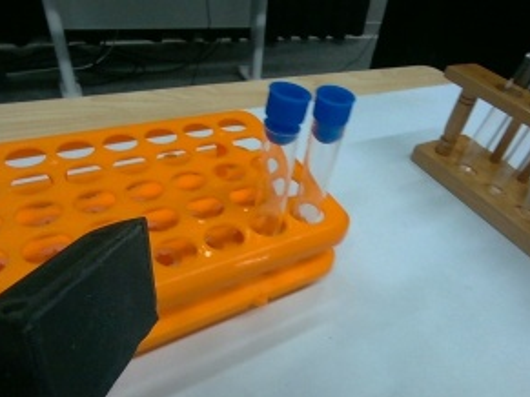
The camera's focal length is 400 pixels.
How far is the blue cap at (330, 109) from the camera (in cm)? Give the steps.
Actual size ~ 2.3 cm
Endpoints: (321, 141), (338, 85)
Size in the image = sqrt((338 - 321)**2 + (141 - 85)**2) = 59 px
Depth = focal length * actual size / size in the image = 400 * 2.3 / 59 = 15.6 cm
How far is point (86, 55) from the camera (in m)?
1.704
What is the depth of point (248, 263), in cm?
17.6
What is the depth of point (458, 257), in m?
0.267
